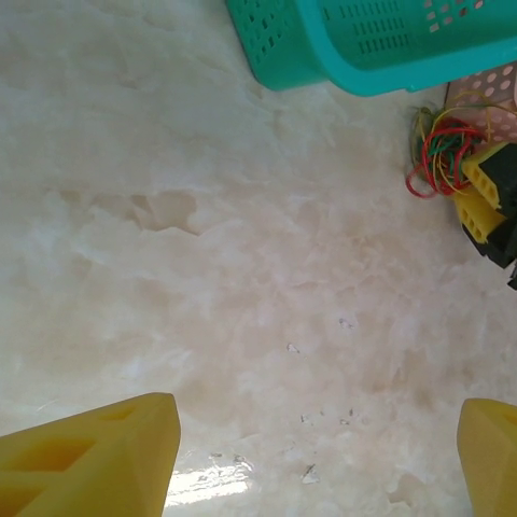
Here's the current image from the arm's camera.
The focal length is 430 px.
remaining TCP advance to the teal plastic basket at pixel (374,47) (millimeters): 341
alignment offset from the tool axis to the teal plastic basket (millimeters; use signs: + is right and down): [+47, -78]
